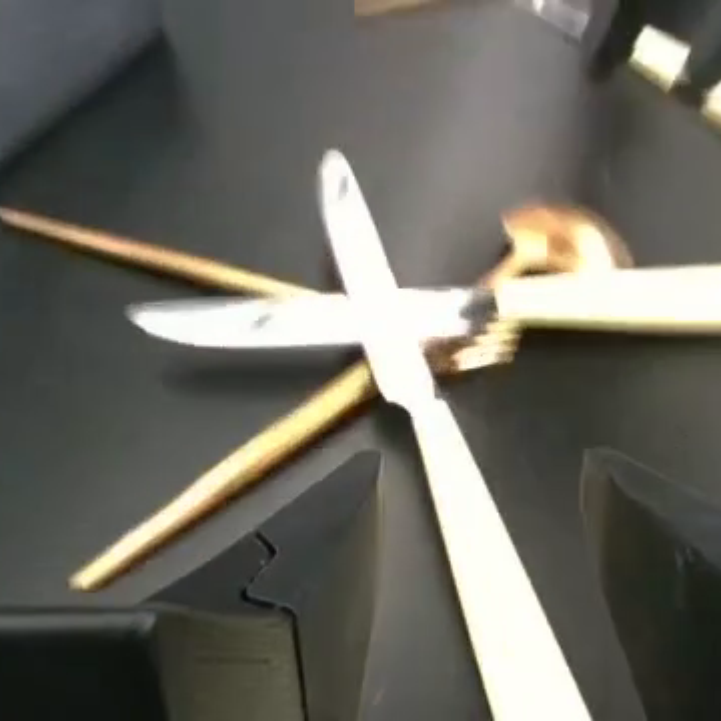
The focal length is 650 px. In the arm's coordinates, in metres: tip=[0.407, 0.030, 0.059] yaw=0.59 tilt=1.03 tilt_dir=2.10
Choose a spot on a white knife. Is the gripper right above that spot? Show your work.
White knife: pixel (531, 691)
Spot straight below the gripper: (442, 606)
Offset right in the picture: about 0.020 m
Offset up in the picture: about -0.019 m
Picture right, in the arm's axes = (cos(yaw), sin(yaw)) = (cos(0.59), sin(0.59)) = (0.831, 0.556)
Picture up, in the arm's axes = (-sin(yaw), cos(yaw)) = (-0.556, 0.831)
Move = offset right * picture right + offset up * picture up = 0.020 * (0.831, 0.556) + (-0.019) * (-0.556, 0.831) = (0.027, -0.005) m
Goal = tip + move = (0.407, 0.030) + (0.027, -0.005) = (0.434, 0.025) m
Length of the move = sqrt(0.027^2 + (-0.005)^2) = 0.027 m
Lined up (within 0.02 m)? 0.027 >= 0.02, so no
